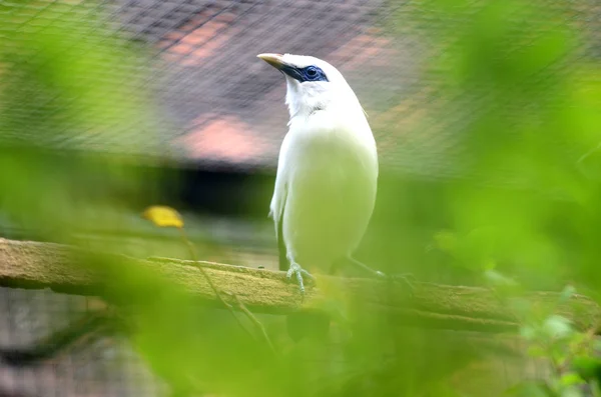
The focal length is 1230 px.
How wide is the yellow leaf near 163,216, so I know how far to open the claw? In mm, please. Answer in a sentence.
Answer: The real width of the yellow leaf near 163,216 is roughly 15 mm.
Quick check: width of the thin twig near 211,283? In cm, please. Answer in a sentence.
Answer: To grasp the thin twig near 211,283, the gripper must open about 0.3 cm.
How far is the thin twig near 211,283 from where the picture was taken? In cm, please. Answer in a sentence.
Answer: The distance from the camera to the thin twig near 211,283 is 91.4 cm.
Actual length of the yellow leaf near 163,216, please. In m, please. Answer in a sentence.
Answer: From one end to the other, the yellow leaf near 163,216 is roughly 0.029 m.
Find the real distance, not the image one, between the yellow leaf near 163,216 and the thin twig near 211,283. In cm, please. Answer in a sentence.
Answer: The distance of the yellow leaf near 163,216 from the thin twig near 211,283 is about 6.2 cm.
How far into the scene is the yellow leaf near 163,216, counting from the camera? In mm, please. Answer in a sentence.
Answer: From the viewpoint of this photo, the yellow leaf near 163,216 is 905 mm away.
